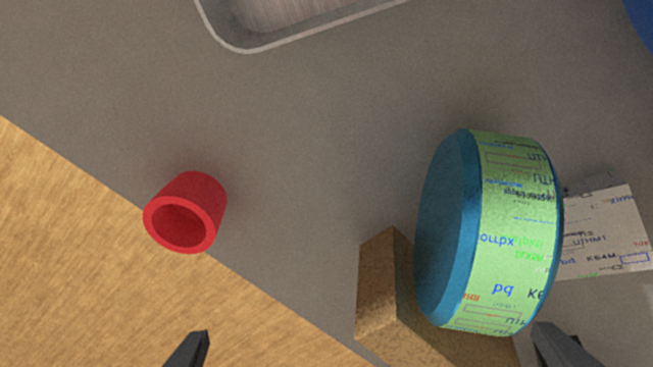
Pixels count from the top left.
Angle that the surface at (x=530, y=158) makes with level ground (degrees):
80
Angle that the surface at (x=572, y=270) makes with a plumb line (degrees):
76
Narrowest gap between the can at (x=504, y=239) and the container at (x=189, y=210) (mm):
104
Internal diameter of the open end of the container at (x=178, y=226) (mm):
30
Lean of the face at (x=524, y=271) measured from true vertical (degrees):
66
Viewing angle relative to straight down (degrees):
34
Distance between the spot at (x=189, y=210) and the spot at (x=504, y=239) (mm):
172
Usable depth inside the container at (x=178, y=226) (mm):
22
